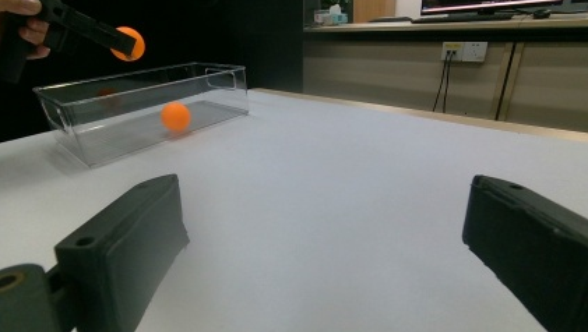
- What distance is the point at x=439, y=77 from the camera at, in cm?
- Estimated at 143.1 cm.
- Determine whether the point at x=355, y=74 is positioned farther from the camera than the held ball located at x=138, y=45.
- Yes
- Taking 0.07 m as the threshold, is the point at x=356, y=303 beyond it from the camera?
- Yes
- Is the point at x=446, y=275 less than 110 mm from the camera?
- No
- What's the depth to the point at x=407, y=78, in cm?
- I'd estimate 153.3 cm.
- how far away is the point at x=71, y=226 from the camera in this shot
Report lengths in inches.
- About 9.9 in from the camera.
